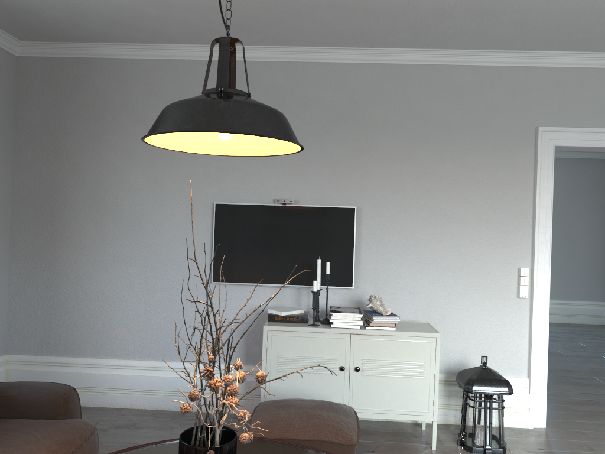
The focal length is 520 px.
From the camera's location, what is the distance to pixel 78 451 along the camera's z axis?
240cm

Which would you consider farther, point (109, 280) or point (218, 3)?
point (109, 280)

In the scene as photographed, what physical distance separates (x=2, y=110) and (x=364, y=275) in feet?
9.72

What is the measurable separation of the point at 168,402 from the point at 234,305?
2.89 feet

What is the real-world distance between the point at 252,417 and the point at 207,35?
2.56 meters

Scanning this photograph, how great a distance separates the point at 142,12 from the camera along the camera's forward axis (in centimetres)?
332

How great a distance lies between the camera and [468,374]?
3452 mm

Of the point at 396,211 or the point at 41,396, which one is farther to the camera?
the point at 396,211

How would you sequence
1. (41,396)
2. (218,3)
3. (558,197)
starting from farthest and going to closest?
1. (558,197)
2. (218,3)
3. (41,396)

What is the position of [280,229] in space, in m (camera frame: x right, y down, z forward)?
(-0.16, 0.05, 3.91)

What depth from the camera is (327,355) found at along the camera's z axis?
341cm

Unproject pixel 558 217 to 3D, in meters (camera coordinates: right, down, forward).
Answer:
(4.11, -0.10, 8.43)

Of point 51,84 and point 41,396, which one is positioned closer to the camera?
point 41,396

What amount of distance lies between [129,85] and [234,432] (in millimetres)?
3100

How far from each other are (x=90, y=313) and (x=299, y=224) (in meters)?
1.74

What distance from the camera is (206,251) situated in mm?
3967

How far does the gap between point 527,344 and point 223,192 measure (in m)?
2.52

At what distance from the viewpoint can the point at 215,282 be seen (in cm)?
392

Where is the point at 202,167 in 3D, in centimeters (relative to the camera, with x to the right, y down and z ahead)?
(-75, -42, 397)

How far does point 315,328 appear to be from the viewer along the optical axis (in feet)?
11.2

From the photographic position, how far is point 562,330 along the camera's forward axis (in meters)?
7.72

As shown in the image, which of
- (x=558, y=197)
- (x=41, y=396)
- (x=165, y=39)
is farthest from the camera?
(x=558, y=197)

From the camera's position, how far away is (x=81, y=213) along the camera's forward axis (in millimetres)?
4011
